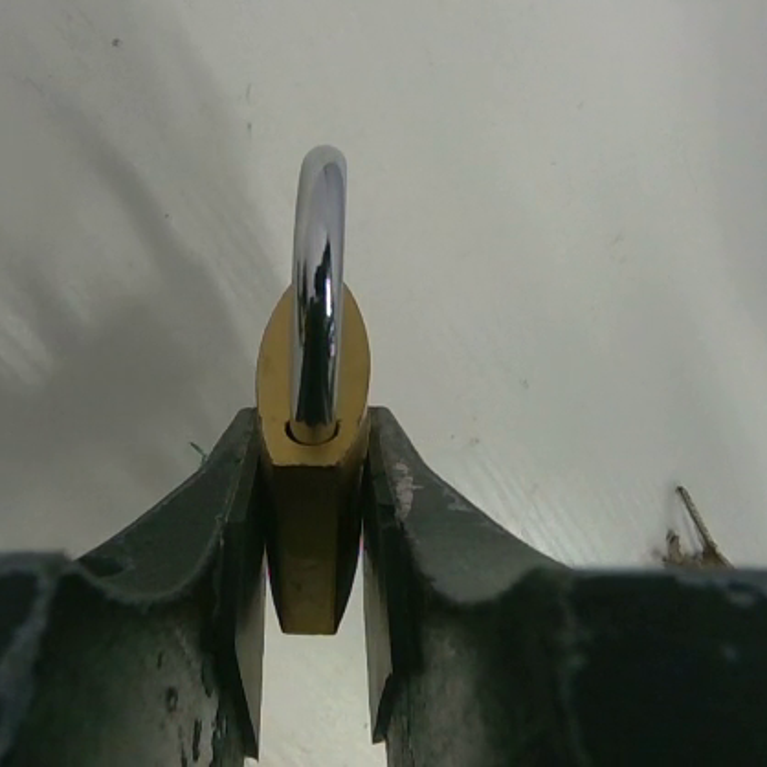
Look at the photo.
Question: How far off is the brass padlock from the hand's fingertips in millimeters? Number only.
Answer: 59

